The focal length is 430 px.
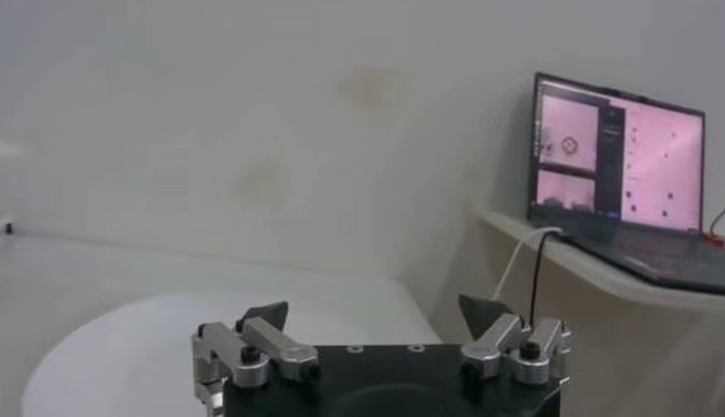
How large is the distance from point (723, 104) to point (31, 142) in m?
1.233

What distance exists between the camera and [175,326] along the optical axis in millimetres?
461

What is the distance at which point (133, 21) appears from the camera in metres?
0.617

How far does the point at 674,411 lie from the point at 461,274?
1.817 feet

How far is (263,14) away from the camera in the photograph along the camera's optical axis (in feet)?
2.121

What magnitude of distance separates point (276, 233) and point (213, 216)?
0.349ft

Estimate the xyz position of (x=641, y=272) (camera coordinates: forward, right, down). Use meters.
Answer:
(0.463, 0.304, 0.069)

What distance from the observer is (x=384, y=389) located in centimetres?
13.9

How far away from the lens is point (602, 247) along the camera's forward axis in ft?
1.792

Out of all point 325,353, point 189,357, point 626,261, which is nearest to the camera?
point 325,353

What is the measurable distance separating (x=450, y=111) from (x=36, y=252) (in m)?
0.673

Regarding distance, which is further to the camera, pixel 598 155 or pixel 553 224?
pixel 598 155

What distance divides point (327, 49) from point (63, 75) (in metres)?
0.395

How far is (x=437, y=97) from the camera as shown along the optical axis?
2.382 ft

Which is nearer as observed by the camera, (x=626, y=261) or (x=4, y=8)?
(x=626, y=261)

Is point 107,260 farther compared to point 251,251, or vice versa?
point 251,251

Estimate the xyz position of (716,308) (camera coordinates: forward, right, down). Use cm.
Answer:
(45.8, 38.1, 10.7)

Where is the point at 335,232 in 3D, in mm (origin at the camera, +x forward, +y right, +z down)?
(739, -48, 41)

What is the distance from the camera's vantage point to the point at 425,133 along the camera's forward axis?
0.735m

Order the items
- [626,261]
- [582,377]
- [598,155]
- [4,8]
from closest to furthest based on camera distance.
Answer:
[626,261] → [4,8] → [598,155] → [582,377]

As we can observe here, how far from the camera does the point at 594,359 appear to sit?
82.1 centimetres

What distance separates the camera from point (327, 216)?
2.398ft

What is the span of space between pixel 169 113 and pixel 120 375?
41.3 centimetres
